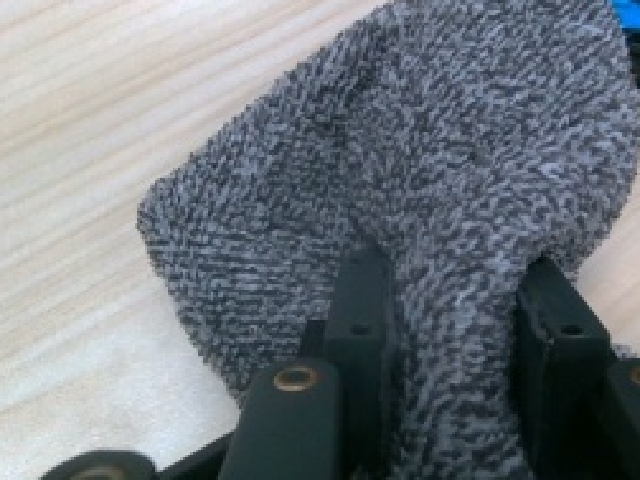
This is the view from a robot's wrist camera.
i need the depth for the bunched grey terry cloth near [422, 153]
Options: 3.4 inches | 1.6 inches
3.4 inches
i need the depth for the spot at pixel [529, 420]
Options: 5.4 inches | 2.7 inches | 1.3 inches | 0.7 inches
2.7 inches
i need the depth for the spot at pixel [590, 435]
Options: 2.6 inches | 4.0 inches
2.6 inches
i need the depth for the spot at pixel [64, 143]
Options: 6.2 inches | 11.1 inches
6.2 inches
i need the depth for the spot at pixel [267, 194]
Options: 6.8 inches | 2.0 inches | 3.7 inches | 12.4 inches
3.7 inches
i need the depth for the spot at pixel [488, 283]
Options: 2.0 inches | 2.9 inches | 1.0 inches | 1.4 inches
2.9 inches
